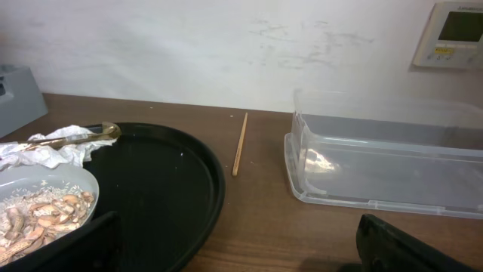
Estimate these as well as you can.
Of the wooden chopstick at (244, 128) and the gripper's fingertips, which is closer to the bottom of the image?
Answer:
the gripper's fingertips
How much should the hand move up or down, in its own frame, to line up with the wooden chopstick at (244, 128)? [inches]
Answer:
5.4 in down
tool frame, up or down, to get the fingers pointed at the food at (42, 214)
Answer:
down
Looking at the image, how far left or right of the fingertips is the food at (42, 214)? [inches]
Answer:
9.3 in left
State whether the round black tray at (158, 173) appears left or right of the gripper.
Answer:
left
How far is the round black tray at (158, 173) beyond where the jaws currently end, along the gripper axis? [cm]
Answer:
25.2 cm
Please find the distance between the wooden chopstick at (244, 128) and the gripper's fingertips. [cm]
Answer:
44.6 cm
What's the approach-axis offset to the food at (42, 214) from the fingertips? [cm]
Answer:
15.2 cm
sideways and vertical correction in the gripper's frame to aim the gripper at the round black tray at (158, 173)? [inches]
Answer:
5.0 in left; 5.6 in down
